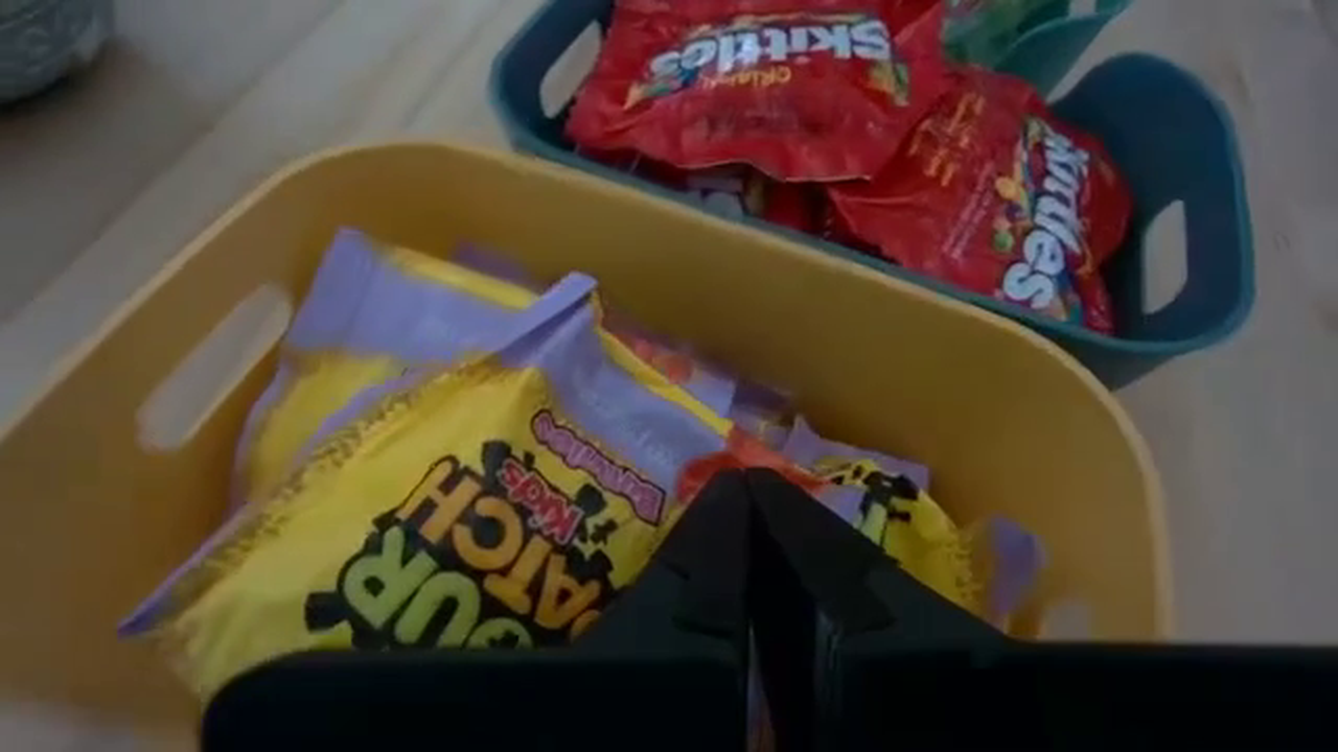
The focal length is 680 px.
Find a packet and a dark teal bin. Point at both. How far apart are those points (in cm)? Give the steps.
Packet: at (787, 86), depth ≈ 14.6 cm
Dark teal bin: at (1140, 103), depth ≈ 16.7 cm
Offset in the image plane ≈ 9.2 cm
Depth offset = 16.7 - 14.6 = 2.1 cm
Distance = sqrt(offset in the image plane^2 + depth offset^2) = sqrt(9.2^2 + 2.1^2) = 9.4 cm
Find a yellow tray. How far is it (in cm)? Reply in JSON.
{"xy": [923, 379], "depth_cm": 12.5}
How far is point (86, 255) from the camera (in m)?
0.179
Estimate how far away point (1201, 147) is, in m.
0.153
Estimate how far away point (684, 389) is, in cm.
12.1
